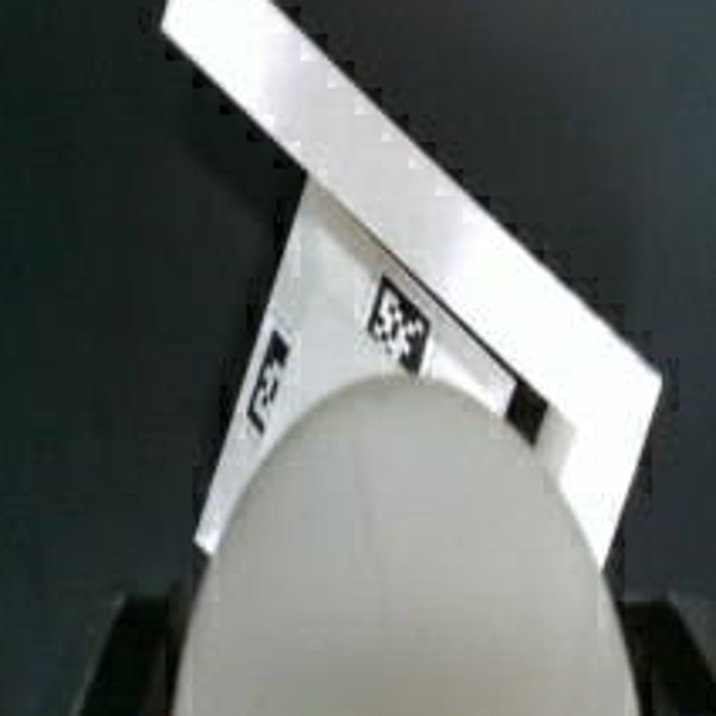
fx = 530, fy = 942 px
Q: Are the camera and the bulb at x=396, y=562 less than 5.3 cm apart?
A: No.
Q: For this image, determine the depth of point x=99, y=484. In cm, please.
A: 20.7 cm.
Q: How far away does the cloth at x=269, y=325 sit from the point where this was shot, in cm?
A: Not in this picture.
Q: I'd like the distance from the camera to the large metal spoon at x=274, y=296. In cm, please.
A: Can't see any large metal spoon.
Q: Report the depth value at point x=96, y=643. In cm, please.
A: 7.7 cm.
